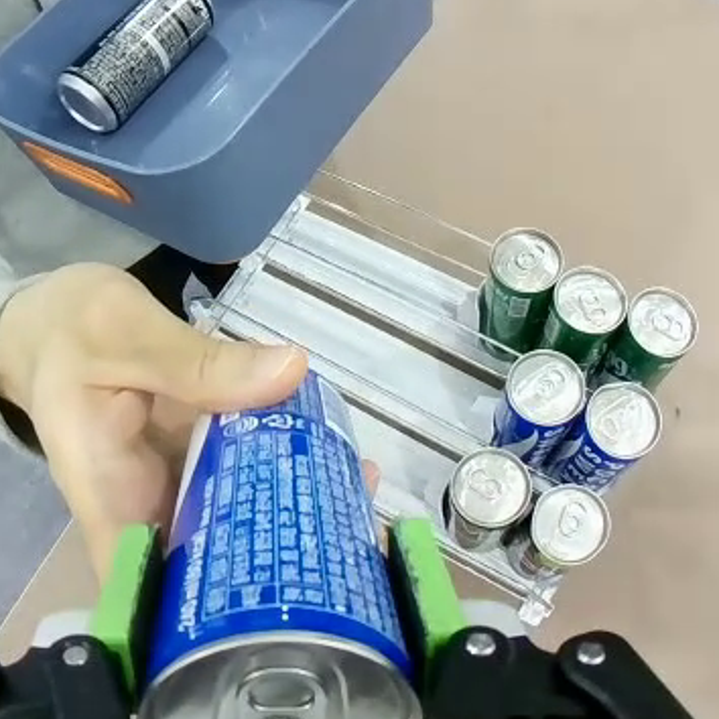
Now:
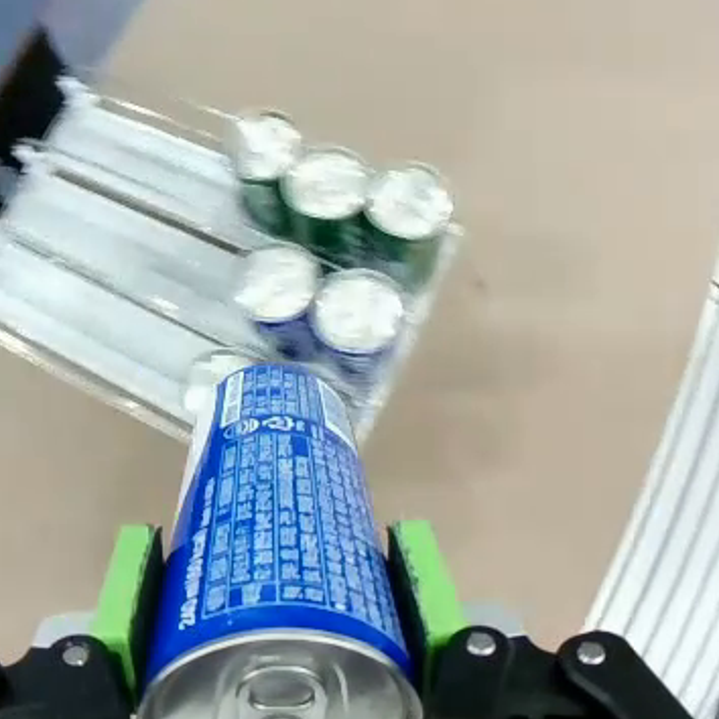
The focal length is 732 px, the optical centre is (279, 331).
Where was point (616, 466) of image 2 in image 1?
out of view
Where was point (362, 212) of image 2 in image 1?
[621, 330]
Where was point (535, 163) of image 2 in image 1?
out of view
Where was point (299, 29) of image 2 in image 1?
[507, 158]
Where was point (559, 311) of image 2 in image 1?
out of view
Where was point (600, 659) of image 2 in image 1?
on the gripper
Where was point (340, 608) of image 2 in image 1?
on the gripper
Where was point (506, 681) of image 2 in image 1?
on the gripper
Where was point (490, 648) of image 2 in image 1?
on the gripper
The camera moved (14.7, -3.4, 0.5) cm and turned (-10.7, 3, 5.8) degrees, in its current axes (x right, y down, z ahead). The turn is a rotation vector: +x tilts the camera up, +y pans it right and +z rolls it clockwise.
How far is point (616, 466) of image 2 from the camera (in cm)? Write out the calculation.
In image 1: out of view, so can't triangulate
Depth by eye ~ 52.0 cm
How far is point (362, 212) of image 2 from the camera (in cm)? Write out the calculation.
In image 1: (621, 330)
Lens distortion: too large to triangulate
Depth by eye ~ 45.5 cm
